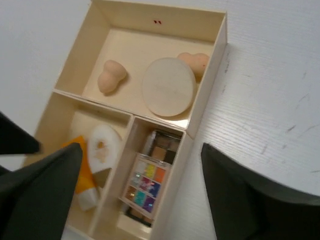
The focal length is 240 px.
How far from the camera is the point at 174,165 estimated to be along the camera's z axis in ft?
0.936

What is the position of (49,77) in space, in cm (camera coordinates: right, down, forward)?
(-21.9, -8.3, 46.7)

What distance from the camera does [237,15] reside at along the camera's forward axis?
388mm

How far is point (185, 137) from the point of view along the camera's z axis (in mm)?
295

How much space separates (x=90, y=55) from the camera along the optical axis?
421 mm

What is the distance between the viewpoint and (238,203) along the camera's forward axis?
0.300 ft

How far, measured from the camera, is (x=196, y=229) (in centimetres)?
32.6

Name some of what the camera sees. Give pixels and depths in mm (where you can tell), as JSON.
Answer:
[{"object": "orange tube", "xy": [81, 180]}, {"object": "cream box", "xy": [219, 52], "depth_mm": 348}, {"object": "brown palette", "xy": [164, 145], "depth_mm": 346}, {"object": "colourful palette", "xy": [146, 185], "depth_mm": 313}, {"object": "cream disc", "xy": [168, 86], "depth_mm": 354}]

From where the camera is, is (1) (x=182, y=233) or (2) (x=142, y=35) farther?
(2) (x=142, y=35)

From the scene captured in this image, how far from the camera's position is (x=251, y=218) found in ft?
0.262

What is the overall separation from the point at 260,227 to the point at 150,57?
1.201 feet

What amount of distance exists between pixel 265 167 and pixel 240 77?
0.134m

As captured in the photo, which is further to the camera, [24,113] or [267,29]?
[24,113]

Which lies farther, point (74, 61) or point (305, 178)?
point (74, 61)

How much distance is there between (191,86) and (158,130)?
7.9 cm

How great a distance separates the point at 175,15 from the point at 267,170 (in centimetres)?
25.3

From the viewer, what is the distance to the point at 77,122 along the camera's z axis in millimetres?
416

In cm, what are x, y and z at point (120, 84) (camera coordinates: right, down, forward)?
(-6.9, -6.1, 41.2)
